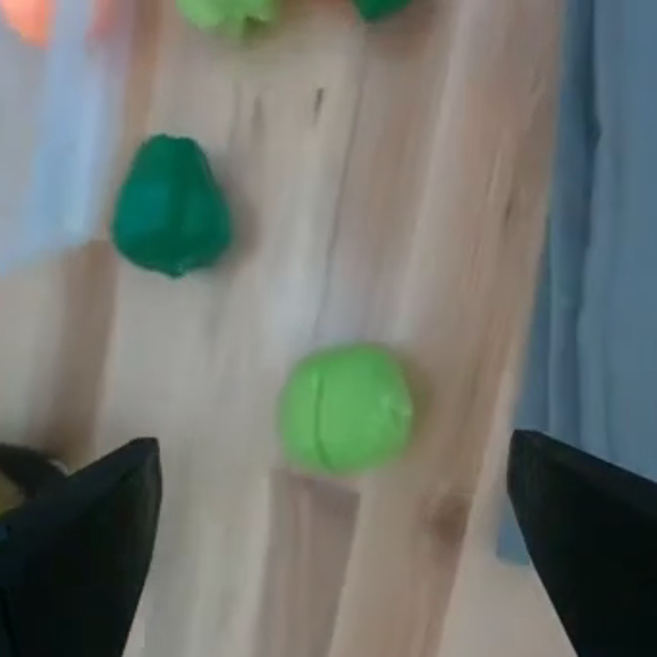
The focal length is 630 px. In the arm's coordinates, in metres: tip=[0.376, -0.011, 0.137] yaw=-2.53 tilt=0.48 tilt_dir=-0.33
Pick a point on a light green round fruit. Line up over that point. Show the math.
Light green round fruit: pixel (345, 407)
Where the gripper would land: (400, 417)
Offset right in the image ≈ -0.019 m
Offset up in the image ≈ 0.004 m
Image right, in the arm's axes = (cos(yaw), sin(yaw)) = (cos(-2.53), sin(-2.53)) = (-0.819, -0.574)
Image up, in the arm's axes = (-sin(yaw), cos(yaw)) = (0.574, -0.819)
Move = offset right · image right + offset up · image up = -0.019 · (-0.819, -0.574) + 0.004 · (0.574, -0.819) = (0.018, 0.008) m
Goal = tip + move = (0.376, -0.011) + (0.018, 0.008) = (0.394, -0.003) m
Distance to move = √(0.018² + 0.008²) = 0.01970 m
Lined up already (within 0.02 m)? 0.01970 < 0.02, so yes
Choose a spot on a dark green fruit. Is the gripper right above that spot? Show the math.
Dark green fruit: pixel (168, 205)
Where the gripper would land: (400, 417)
Offset right in the image ≈ -0.085 m
Offset up in the image ≈ 0.079 m
Image right, in the arm's axes = (cos(yaw), sin(yaw)) = (cos(-2.53), sin(-2.53)) = (-0.819, -0.574)
Image up, in the arm's axes = (-sin(yaw), cos(yaw)) = (0.574, -0.819)
Move = offset right · image right + offset up · image up = -0.085 · (-0.819, -0.574) + 0.079 · (0.574, -0.819) = (0.115, -0.016) m
Goal = tip + move = (0.376, -0.011) + (0.115, -0.016) = (0.491, -0.027) m
Distance to move = √(0.115² + (-0.016)²) = 0.116 m
Lined up (within 0.02 m)? 0.116 ≥ 0.02, so no
